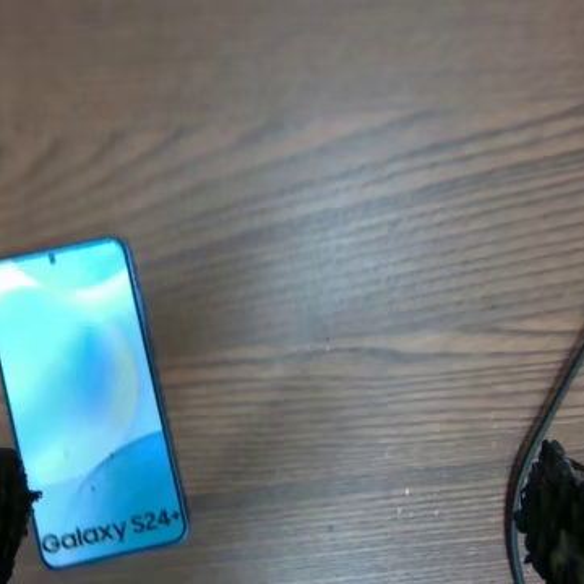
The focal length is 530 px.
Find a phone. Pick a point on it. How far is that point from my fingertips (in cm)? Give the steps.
Where the fingertips would meet: pixel (280, 479), depth: about 9.5 cm
Phone: pixel (62, 292), depth: about 26.2 cm
Forward = object depth - fingertip depth = 26.2 - 9.5 = 16.7 cm
Right of the fingertips: about -11.0 cm
Down from the fingertips: about -3.4 cm
Total distance = sqrt(forward^2 + right^2 + down^2) = sqrt(16.7^2 + (-11.0)^2 + (-3.4)^2) = 20.3 cm
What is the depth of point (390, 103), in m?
0.28
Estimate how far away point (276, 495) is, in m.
0.28
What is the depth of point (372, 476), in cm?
28.0
